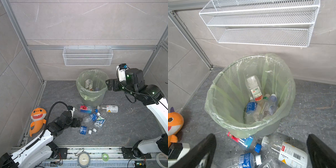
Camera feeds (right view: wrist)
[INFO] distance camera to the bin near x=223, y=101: 352 mm
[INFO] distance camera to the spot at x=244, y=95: 483 mm
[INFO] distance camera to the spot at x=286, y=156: 348 mm
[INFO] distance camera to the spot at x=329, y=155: 60 mm
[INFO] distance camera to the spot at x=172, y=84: 672 mm
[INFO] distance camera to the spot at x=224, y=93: 375 mm
